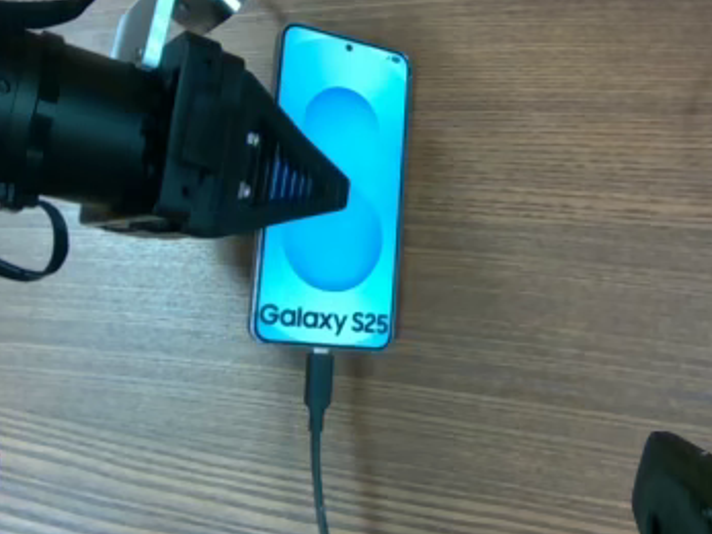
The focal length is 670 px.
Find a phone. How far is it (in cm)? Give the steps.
Position in the image: (329, 253)
Edges: (320, 345), (350, 38)
Apparent size = √((350 - 320)² + (345 - 38)²) = 308 px
Physical size ≈ 13.4 cm
Distance = focal length × physical size / apparent size = 670 × 13.4 / 308 = 29.1 cm
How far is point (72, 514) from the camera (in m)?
0.347
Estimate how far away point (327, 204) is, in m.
0.274
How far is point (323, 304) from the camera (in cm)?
28.6
